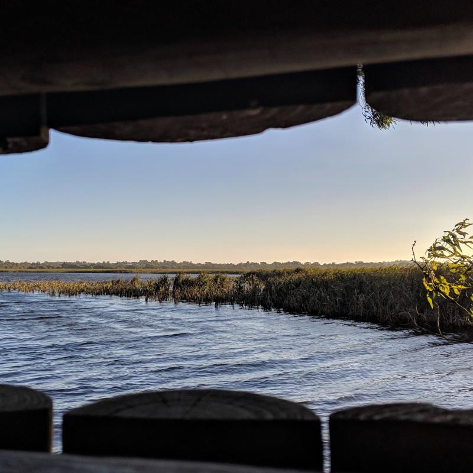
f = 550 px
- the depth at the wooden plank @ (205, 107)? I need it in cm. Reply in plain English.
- The wooden plank @ (205, 107) has a depth from the camera of 25.3 centimeters.
